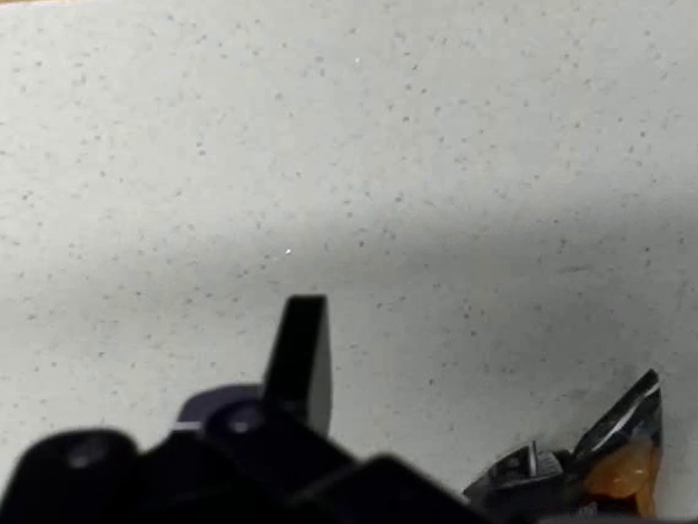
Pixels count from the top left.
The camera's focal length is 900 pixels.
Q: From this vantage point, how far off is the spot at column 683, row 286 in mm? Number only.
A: 468
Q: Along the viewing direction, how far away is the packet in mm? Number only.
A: 456
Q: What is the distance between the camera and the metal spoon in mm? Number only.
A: No metal spoon in view
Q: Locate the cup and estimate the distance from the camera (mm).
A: Can't see any cup
